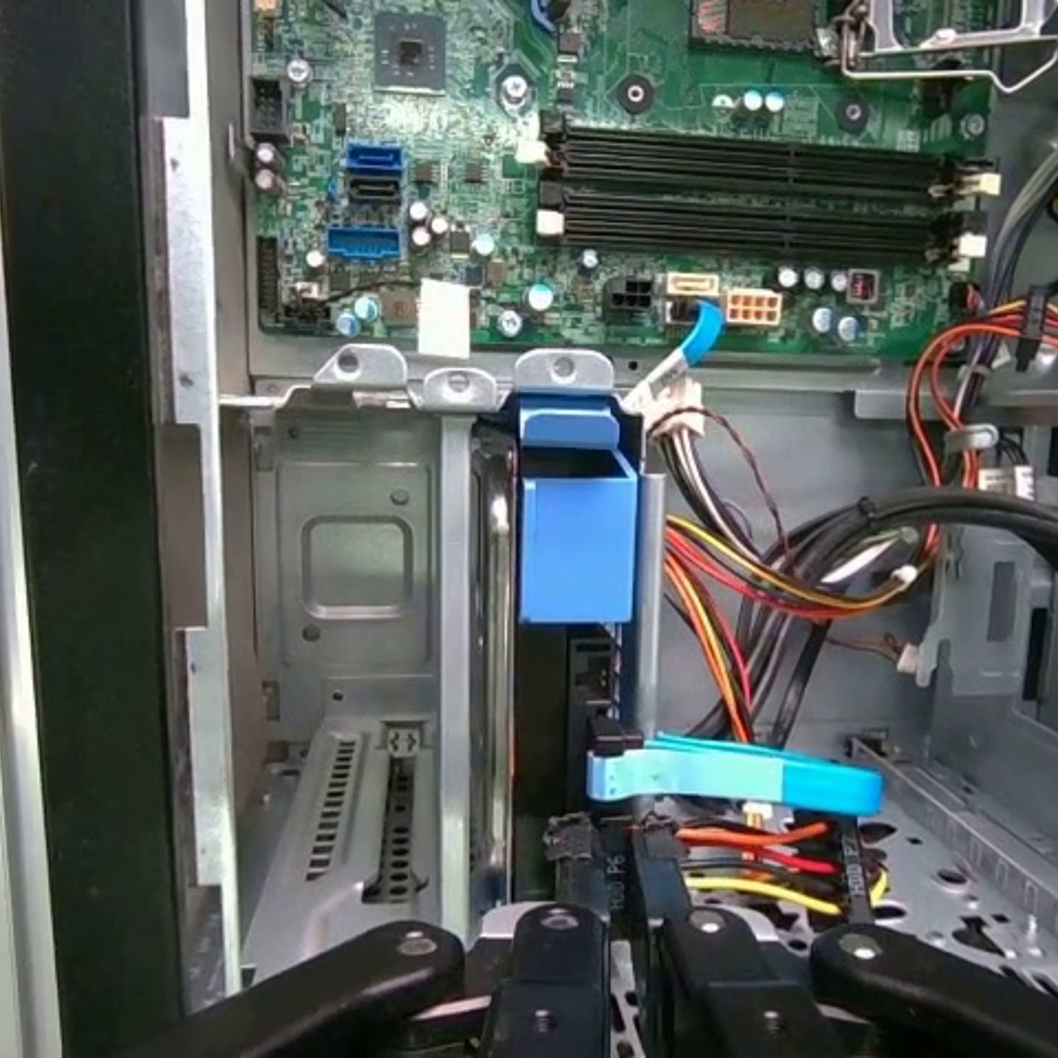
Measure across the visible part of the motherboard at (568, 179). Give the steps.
Real span: about 23.6 cm
Opposite edges: (254, 179), (992, 179)
Span in pixels = 992 - 254 = 738 px
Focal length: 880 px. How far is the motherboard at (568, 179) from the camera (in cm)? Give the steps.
Distance = focal length * real span / span in pixels = 880 * 23.6 / 738 = 28.1 cm
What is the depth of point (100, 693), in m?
0.132
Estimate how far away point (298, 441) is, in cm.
29.7
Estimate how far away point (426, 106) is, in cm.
27.2
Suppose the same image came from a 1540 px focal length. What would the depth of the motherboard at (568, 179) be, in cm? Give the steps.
Distance = focal length * real span / span in pixels = 1540 * 23.6 / 738 = 49.2 cm
